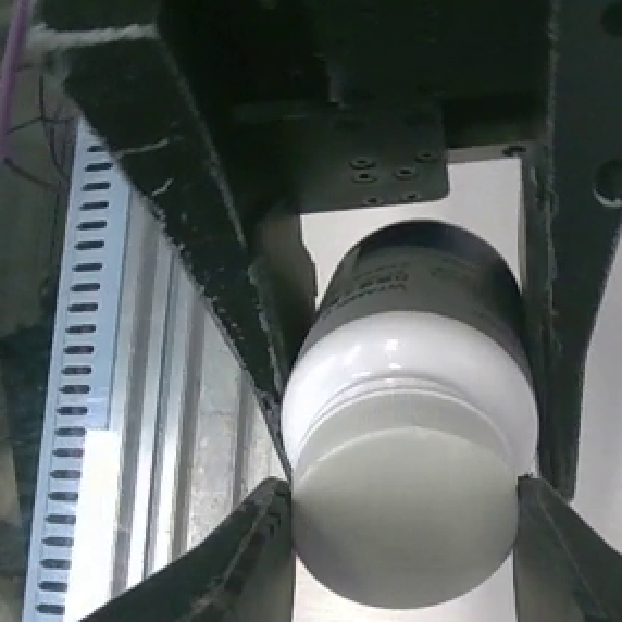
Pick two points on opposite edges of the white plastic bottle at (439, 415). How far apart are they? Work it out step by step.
Physical size: about 4.7 cm
Opposite edges: (283, 415), (536, 415)
Size in pixels = 536 - 283 = 253 px
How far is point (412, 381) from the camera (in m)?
0.146
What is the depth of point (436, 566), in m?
0.142
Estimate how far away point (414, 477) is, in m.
0.134
